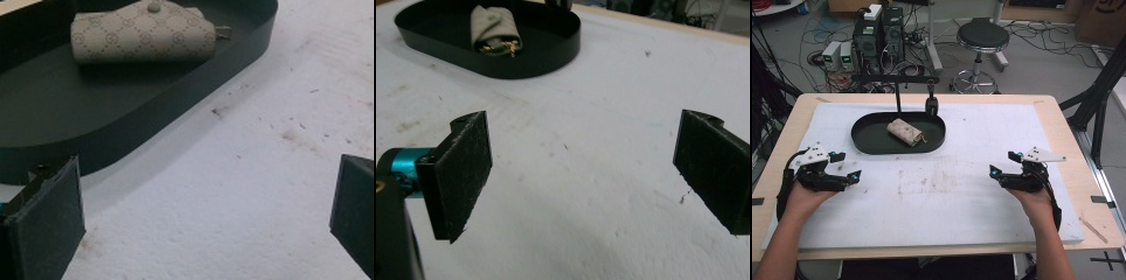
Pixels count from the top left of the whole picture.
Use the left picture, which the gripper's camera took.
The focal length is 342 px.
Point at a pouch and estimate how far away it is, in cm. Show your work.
Location: (143, 35)
Edges: (71, 33), (214, 28)
Span in pixels = √((214 − 71)² + (33 − 28)²) = 143 px
Physical span ≈ 10.7 cm
Distance = focal length × physical span ÷ span in pixels = 342 × 10.7 ÷ 143 = 25.6 cm
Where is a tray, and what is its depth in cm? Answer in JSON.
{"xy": [2, 152], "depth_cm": 16.8}
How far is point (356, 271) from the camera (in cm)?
16.0
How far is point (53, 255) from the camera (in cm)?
8.4
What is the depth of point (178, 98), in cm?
22.1
